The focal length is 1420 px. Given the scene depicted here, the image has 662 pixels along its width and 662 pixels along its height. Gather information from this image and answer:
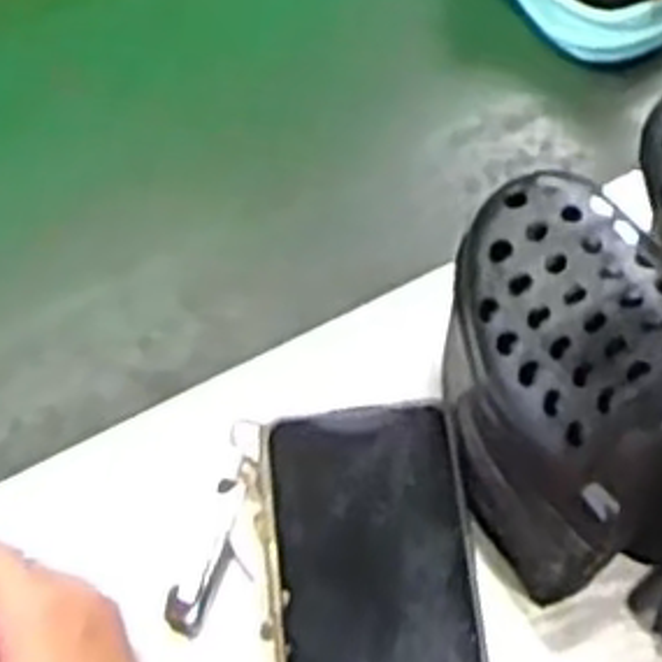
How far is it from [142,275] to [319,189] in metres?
0.09

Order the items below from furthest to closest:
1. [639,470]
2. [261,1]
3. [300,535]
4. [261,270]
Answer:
[261,1] > [261,270] > [300,535] > [639,470]

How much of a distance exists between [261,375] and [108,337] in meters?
0.08

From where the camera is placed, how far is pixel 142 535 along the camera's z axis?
552 mm

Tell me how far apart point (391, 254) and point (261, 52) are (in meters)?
0.13

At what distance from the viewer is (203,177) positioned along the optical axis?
660 millimetres

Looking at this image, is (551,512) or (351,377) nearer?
(551,512)

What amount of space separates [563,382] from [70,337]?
239 millimetres

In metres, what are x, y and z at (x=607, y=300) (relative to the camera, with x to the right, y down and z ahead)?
(0.094, -0.010, 0.479)

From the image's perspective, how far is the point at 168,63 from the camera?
2.250ft

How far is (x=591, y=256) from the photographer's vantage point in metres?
0.49

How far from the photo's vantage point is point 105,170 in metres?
0.66

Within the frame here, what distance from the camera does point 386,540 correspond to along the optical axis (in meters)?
0.53

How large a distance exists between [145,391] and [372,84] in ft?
0.63

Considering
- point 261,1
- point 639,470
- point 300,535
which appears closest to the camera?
point 639,470

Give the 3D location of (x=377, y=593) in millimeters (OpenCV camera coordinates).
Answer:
(18, 96, 528)

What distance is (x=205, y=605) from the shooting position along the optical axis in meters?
0.55

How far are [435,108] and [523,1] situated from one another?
68 millimetres

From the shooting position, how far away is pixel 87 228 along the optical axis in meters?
0.65

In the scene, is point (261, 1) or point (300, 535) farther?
point (261, 1)

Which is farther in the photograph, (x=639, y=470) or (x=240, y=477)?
(x=240, y=477)

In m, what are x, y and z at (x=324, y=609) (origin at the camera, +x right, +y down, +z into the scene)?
(-0.002, 0.100, 0.525)

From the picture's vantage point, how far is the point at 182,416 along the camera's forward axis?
0.57 m
